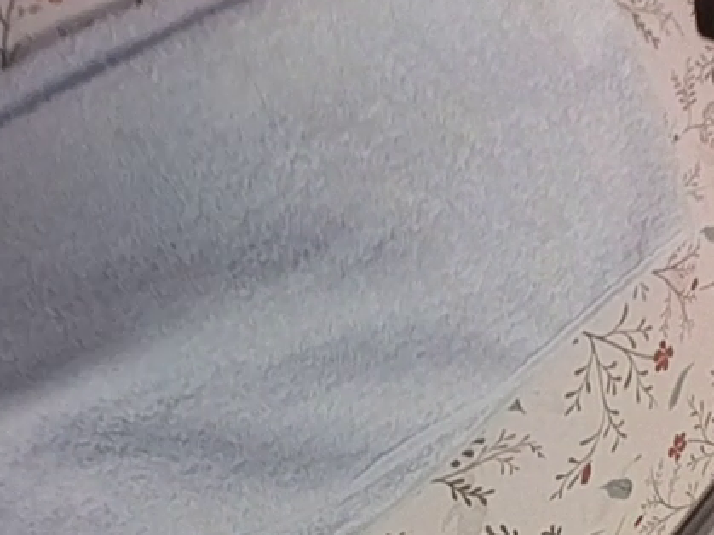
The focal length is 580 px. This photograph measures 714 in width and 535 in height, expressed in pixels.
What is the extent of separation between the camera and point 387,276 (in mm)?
189

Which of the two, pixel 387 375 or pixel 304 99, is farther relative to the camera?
pixel 387 375

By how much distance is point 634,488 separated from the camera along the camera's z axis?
0.911 ft

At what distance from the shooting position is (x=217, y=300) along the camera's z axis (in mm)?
166

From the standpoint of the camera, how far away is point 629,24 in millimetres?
264

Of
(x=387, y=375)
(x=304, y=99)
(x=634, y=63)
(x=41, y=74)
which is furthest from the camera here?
(x=634, y=63)

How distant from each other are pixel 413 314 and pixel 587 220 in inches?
3.86

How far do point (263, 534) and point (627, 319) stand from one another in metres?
0.195

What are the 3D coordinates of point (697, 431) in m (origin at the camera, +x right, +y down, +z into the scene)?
(0.211, 0.097, 0.305)

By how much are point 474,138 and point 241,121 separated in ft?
0.274

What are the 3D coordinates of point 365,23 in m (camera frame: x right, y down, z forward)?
(0.004, -0.083, 0.186)

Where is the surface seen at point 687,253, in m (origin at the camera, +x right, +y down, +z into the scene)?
(0.184, -0.010, 0.288)

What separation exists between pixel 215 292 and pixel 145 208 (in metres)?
0.032

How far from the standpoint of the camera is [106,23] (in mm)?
155

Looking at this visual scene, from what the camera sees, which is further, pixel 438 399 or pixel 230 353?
pixel 438 399

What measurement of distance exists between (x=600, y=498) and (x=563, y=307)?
0.362ft

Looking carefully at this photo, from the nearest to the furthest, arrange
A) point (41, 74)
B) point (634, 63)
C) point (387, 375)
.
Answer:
point (41, 74) → point (387, 375) → point (634, 63)

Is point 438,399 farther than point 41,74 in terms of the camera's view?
Yes

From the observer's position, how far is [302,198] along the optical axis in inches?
6.97

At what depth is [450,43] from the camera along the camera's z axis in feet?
0.652

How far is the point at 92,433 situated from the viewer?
15.0 cm

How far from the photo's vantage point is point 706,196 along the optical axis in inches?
11.69
